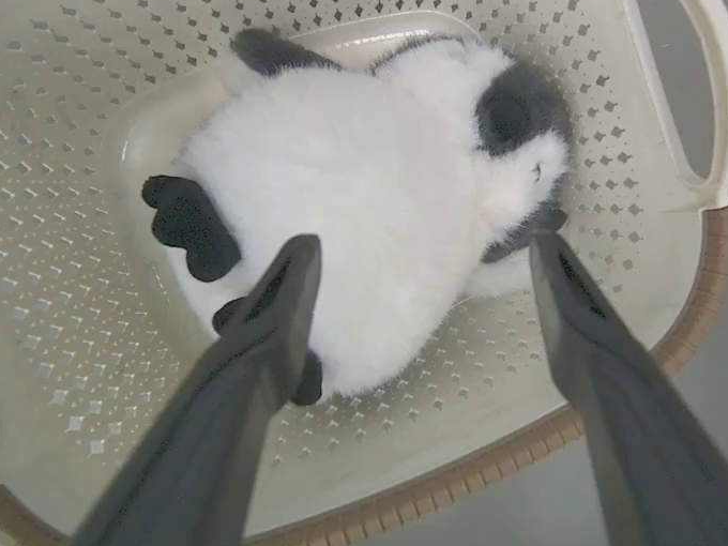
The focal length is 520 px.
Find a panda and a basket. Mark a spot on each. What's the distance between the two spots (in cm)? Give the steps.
Panda: at (359, 167), depth: about 21.4 cm
Basket: at (79, 38), depth: about 23.5 cm
Gap across the image: about 14.4 cm
Depth gap = 23.5 - 21.4 = 2.1 cm
Distance = sqrt(gap across the image^2 + depth gap^2) = sqrt(14.4^2 + 2.1^2) = 14.6 cm
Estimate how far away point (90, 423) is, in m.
0.226
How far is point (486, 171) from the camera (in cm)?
25.0
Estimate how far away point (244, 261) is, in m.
0.213
